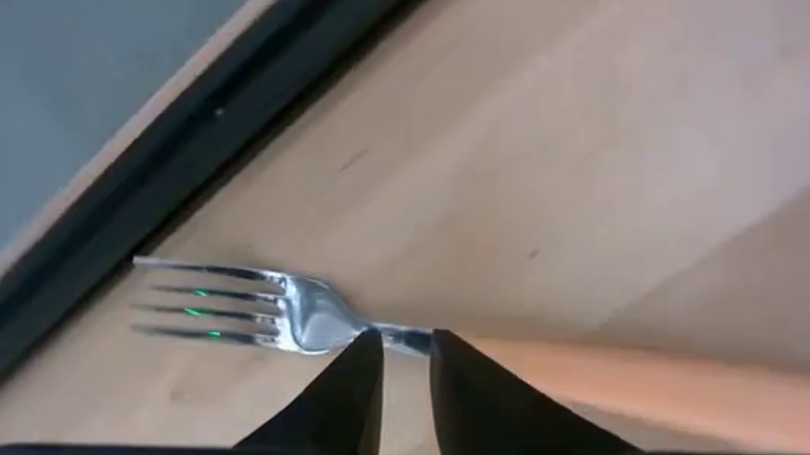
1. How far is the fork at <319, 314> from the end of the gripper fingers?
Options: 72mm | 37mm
37mm
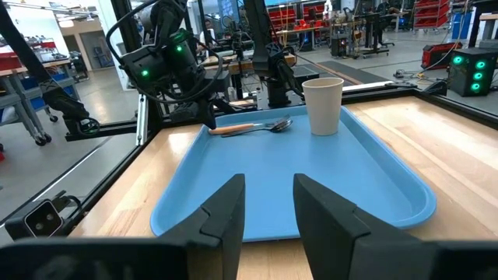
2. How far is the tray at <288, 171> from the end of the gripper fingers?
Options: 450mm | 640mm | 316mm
316mm
